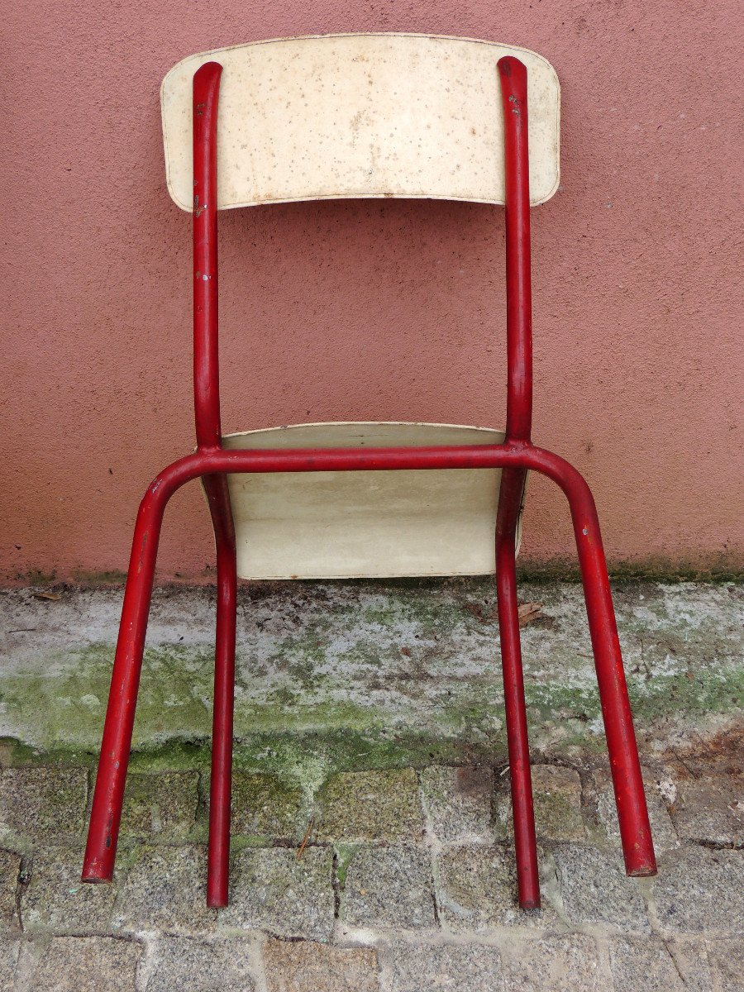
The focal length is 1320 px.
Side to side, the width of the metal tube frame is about 369 mm.
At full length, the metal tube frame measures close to 720 mm.
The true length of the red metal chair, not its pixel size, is 743 mm.
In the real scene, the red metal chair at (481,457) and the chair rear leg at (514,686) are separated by 242 mm, point to point.
